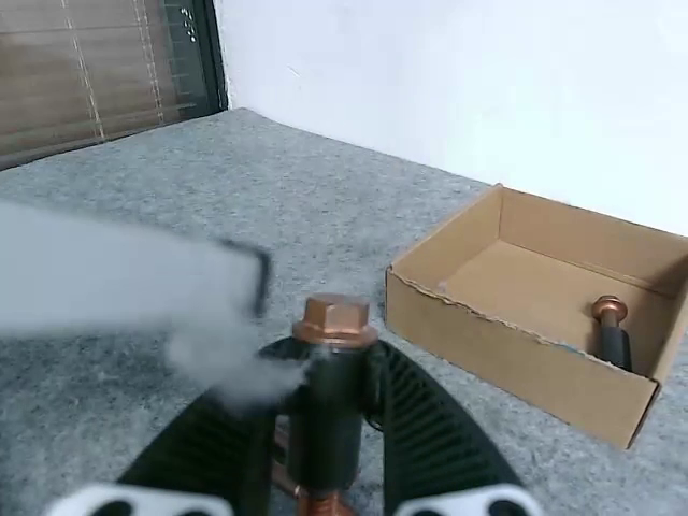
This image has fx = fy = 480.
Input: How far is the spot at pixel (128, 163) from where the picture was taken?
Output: The depth is 0.578 m.
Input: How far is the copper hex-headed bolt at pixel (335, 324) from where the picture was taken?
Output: The depth is 0.110 m.
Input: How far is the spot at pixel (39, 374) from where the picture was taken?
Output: The depth is 0.289 m.
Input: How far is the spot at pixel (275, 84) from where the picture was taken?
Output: The depth is 0.674 m.
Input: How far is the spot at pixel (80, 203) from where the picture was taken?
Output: The depth is 0.486 m.
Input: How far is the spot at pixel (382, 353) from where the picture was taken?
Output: The depth is 0.113 m.
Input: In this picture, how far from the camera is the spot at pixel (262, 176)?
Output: 0.538 m or so.
